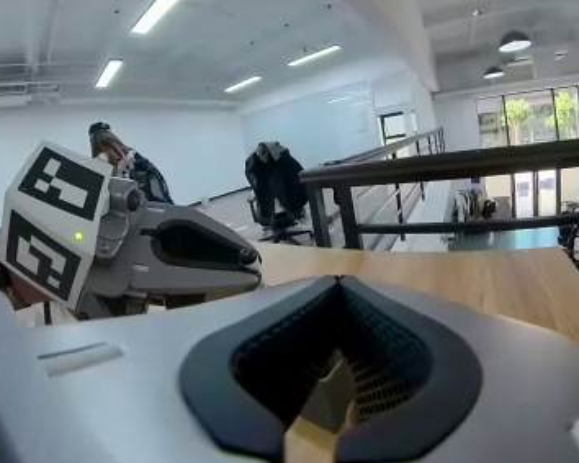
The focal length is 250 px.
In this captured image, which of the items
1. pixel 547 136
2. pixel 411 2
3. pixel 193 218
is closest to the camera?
pixel 193 218

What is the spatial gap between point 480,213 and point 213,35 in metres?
8.390

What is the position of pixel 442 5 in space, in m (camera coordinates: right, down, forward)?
(2.730, -4.115, 2.738)

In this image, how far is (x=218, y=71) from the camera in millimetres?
5722

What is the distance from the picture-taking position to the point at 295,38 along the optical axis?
169.81 inches

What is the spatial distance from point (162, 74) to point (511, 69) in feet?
27.633

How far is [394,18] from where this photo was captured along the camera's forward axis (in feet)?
5.422

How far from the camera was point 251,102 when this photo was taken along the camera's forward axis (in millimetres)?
5993

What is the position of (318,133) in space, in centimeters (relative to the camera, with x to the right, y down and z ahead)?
(61.1, -223.5, 533.7)

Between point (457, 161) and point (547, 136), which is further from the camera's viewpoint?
point (547, 136)

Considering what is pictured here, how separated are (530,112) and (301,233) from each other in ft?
19.052

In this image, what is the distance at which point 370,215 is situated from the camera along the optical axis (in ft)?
4.670

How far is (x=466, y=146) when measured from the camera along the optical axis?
15.371 feet

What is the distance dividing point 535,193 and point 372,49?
6041 millimetres

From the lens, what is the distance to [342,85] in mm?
4661

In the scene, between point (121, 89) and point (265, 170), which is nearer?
point (265, 170)

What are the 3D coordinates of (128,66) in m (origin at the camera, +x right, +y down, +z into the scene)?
(-3.764, -3.299, 4.357)

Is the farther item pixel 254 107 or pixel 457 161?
pixel 254 107

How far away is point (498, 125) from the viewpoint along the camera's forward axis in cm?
405.2

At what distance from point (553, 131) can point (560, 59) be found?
5.759ft

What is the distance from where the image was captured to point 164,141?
220.66 inches

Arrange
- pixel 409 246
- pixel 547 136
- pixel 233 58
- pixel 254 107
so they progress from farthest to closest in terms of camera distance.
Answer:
1. pixel 254 107
2. pixel 233 58
3. pixel 547 136
4. pixel 409 246

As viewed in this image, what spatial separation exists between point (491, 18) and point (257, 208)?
5772mm
